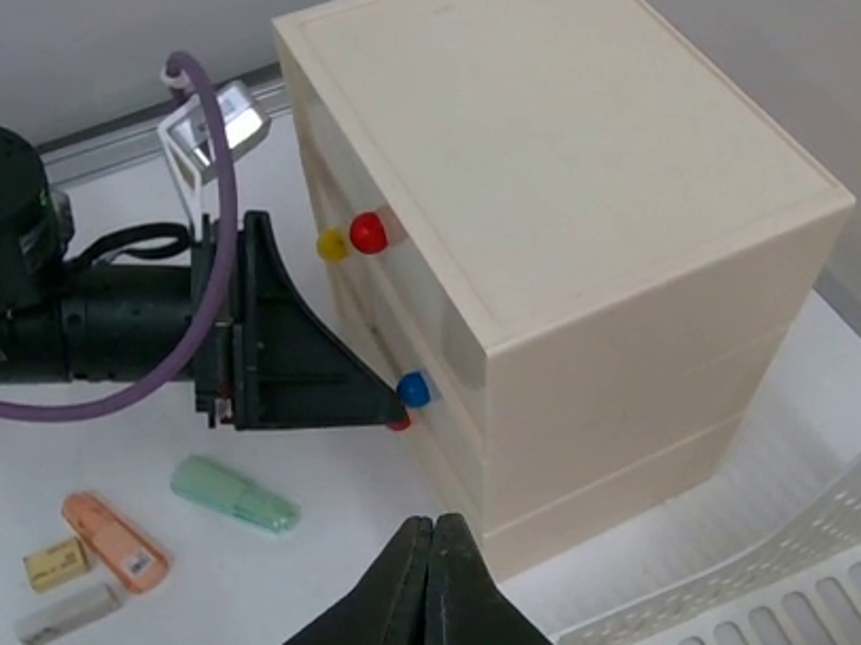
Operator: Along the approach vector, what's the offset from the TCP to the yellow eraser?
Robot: 179 millimetres
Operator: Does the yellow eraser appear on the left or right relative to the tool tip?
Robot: left
